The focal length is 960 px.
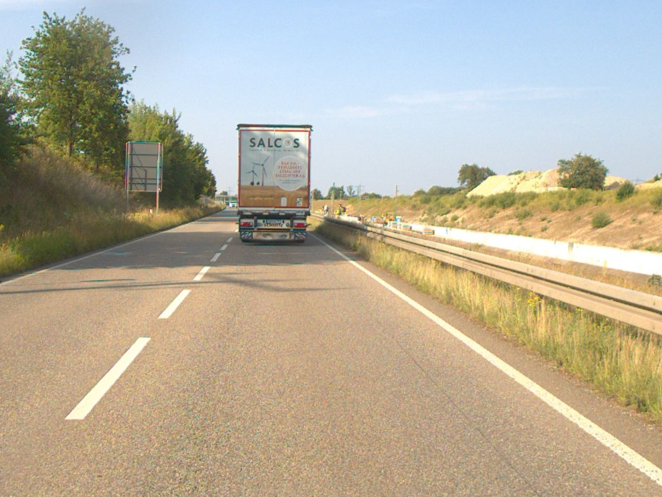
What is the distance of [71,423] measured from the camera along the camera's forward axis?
670 cm

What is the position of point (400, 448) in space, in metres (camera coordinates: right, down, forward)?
(0.44, 1.20, 6.15)

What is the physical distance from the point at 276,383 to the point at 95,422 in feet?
6.21

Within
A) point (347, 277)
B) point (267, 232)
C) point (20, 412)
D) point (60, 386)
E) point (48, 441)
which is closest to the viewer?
point (48, 441)

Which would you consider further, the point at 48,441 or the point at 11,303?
the point at 11,303

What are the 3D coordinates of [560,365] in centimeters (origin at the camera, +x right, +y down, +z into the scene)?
(218, 106, 931)

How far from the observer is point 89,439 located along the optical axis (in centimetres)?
631

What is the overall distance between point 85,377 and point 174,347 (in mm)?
1755

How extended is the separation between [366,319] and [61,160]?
55.0 metres

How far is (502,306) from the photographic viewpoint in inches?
474

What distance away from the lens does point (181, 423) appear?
6851 millimetres

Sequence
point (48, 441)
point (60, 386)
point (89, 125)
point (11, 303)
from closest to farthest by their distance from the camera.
point (48, 441) → point (60, 386) → point (11, 303) → point (89, 125)

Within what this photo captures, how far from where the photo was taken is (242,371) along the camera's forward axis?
8.86m

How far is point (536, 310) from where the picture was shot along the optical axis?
11186 millimetres

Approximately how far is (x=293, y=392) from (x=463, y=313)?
617 centimetres

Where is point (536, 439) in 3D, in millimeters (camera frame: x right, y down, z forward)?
(1355, 1198, 6500)

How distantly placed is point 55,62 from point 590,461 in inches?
2597

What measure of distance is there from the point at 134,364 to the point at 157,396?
1.54 meters

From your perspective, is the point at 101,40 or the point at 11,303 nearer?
the point at 11,303

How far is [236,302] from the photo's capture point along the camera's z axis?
1482 centimetres

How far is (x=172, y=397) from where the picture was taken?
762 centimetres

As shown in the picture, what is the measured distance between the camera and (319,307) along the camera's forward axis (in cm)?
1428
